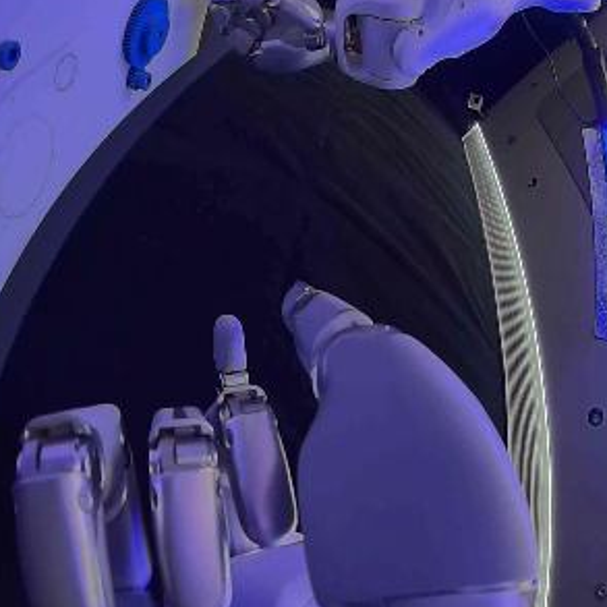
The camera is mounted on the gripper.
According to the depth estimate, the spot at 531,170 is 1.58 meters from the camera.
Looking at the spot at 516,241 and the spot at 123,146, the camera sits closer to the spot at 123,146.
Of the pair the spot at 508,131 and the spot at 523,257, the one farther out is the spot at 508,131.
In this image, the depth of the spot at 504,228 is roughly 1.60 meters.
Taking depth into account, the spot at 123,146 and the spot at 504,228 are 2.04 meters apart.
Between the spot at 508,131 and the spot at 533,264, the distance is 1.18 meters.
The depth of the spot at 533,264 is 1.37 meters.
